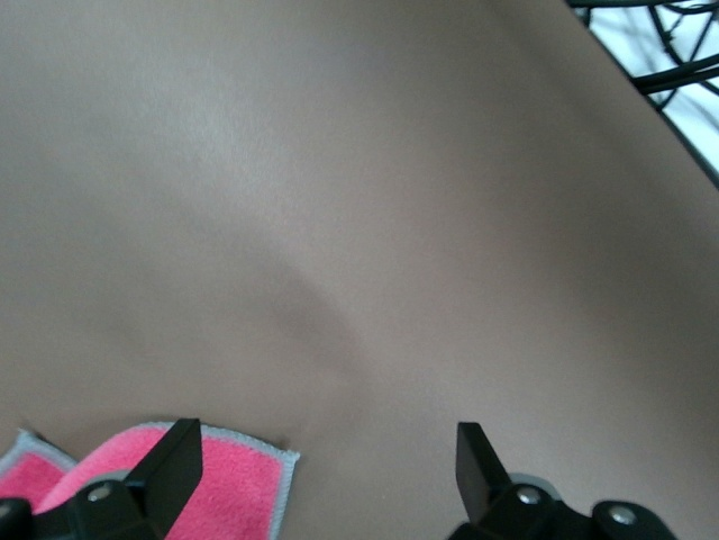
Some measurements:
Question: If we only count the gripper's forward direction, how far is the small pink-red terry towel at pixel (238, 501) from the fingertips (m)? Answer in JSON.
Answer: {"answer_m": 0.037}

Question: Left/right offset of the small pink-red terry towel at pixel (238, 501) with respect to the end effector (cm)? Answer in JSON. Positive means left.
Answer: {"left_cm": 4.8}

